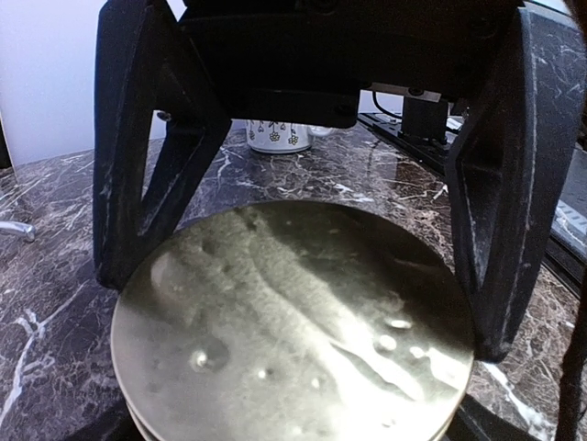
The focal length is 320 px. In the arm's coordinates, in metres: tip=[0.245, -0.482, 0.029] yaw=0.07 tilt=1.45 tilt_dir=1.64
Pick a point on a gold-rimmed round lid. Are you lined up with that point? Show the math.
Gold-rimmed round lid: at (282, 321)
Where the gripper would land if it went straight down: (293, 389)
Gap right in the picture ≈ -0.001 m
Gap up in the picture ≈ -0.009 m (measured parallel to the ground, though from here the point appears above the landing spot)
Picture right, in the arm's axes = (cos(yaw), sin(yaw)) = (cos(0.07), sin(0.07)) = (0.998, 0.070)
Picture up, in the arm's axes = (-sin(yaw), cos(yaw)) = (-0.070, 0.998)
Move = gap right × picture right + gap up × picture up = -0.001 × (0.998, 0.070) + (-0.009) × (-0.070, 0.998) = (0.000, -0.009) m
New position = tip + move = (0.245, -0.482) + (0.000, -0.009) = (0.245, -0.491) m
Distance to move = √(0.000² + (-0.009)²) = 0.009 m
Lined up (within 0.02 m)? 0.009 < 0.02, so yes
